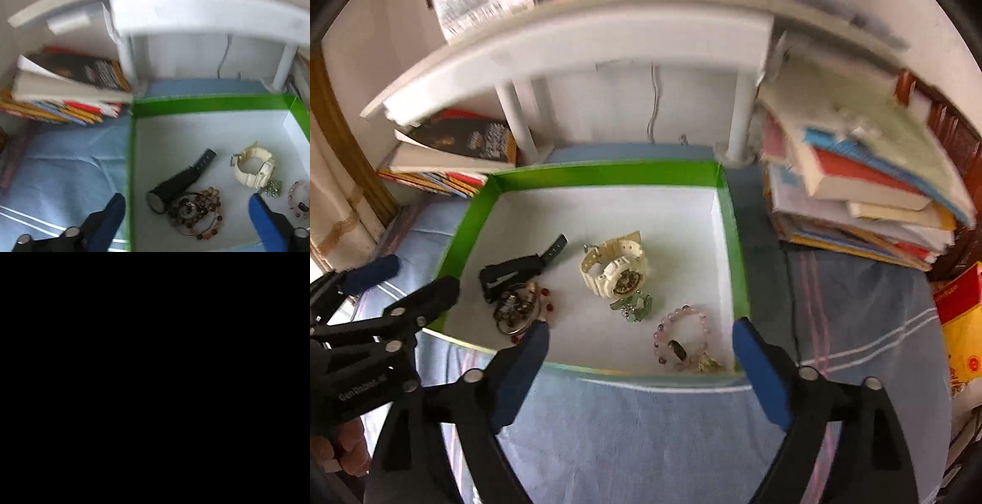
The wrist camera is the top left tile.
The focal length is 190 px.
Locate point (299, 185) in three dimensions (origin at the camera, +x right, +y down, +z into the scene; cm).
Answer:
(22.0, 8.8, 21.1)

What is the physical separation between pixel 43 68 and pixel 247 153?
327 mm

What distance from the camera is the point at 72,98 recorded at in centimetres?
28.4

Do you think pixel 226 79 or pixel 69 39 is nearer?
pixel 69 39

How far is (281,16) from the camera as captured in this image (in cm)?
8.3

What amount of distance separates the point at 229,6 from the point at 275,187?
0.24 m

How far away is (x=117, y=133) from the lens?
320mm

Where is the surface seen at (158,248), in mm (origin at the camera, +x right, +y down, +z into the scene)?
(-1, 146, 189)

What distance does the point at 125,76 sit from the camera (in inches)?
14.62

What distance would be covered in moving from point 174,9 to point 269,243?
135 millimetres

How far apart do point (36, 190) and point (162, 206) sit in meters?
0.23

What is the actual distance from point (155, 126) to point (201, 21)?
20.4 centimetres

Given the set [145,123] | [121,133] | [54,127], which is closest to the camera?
[145,123]

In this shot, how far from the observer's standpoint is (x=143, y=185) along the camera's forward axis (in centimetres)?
24.6

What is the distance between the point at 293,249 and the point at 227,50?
1.414 ft

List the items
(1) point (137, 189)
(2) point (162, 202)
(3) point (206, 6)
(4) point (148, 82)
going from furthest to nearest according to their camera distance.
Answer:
(4) point (148, 82), (1) point (137, 189), (2) point (162, 202), (3) point (206, 6)

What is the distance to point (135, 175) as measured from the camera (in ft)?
0.80

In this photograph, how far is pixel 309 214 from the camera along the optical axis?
0.18 metres

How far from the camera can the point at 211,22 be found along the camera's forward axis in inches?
3.78

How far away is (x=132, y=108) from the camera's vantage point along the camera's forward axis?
0.26m

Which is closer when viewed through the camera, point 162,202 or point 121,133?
point 162,202

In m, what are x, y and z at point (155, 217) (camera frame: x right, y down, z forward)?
(-0.002, 0.115, 0.216)

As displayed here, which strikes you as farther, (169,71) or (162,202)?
(169,71)
